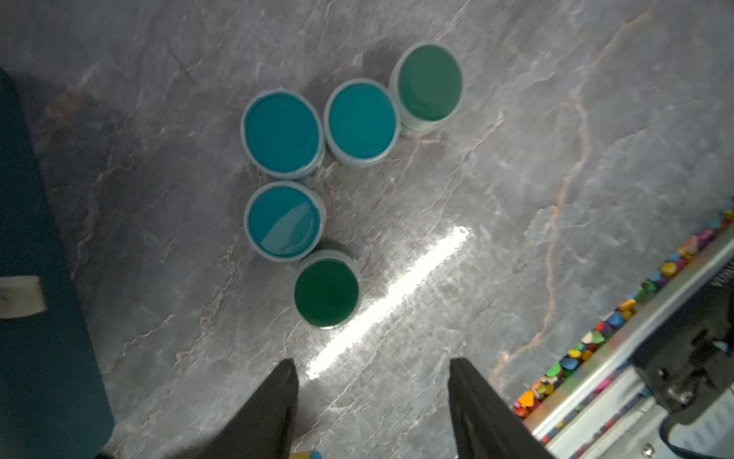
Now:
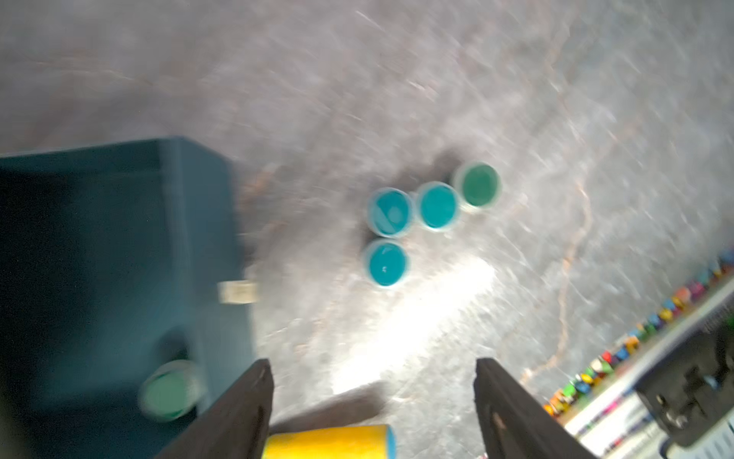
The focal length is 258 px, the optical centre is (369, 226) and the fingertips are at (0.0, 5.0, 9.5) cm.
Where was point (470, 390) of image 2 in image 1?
[435, 388]
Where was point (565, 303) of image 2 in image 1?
[553, 263]
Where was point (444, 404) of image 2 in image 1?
[398, 408]
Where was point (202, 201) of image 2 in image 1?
out of view
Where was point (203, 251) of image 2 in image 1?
out of view
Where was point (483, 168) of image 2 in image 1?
[435, 53]
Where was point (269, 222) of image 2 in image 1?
[100, 167]
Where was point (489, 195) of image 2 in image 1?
[448, 103]
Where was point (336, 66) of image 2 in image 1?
out of view
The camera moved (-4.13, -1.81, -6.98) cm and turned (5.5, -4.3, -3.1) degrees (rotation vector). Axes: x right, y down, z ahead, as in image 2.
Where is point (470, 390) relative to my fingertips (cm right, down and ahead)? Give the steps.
In image 1: (435, 388)
Lens distortion: small
Corrected for the turn = (435, 388) rotated by (-5.5, 4.3, 3.1) degrees = (451, 433)
Disparity in y = 433 - 390 = 43 px
Pixels from centre = 433 - 226 = 207 px
Depth = (focal length * move down - pixels from centre * move ahead) / disparity = (258 * (-1.81) - 207 * (-6.98)) / 43 = (-466.98 - (-1444.86)) / 43 = 977.88 / 43 = 22.7 cm
Right of the camera ~ 8.9 cm
Down from the camera ~ 13.6 cm
From the fingertips = (right, down, depth) - fingertips = (8.9, 13.6, 22.7) - (0.0, 5.0, 9.5) = (8.9, 8.6, 13.2) cm
Is that point where the fingertips would close? no
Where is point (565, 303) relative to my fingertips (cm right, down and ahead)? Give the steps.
In image 1: (553, 263)
Lens distortion: small
Corrected for the turn = (553, 263) rotated by (-5.5, 4.3, 3.1) degrees = (585, 303)
Disparity in x = 585 - 565 = 20 px
Pixels from centre = 585 - 369 = 216 px
Depth = (focal length * move right - pixels from centre * move ahead) / disparity = (258 * (-4.13) - 216 * (-6.98)) / 20 = (-1065.54 - (-1507.68)) / 20 = 442.14 / 20 = 22.1 cm
Right of the camera ~ 16.9 cm
Down from the camera ~ 6.2 cm
From the fingertips = (right, down, depth) - fingertips = (16.9, 6.2, 22.1) - (0.0, 5.0, 9.5) = (16.9, 1.2, 12.6) cm
Is that point where the fingertips would close? no
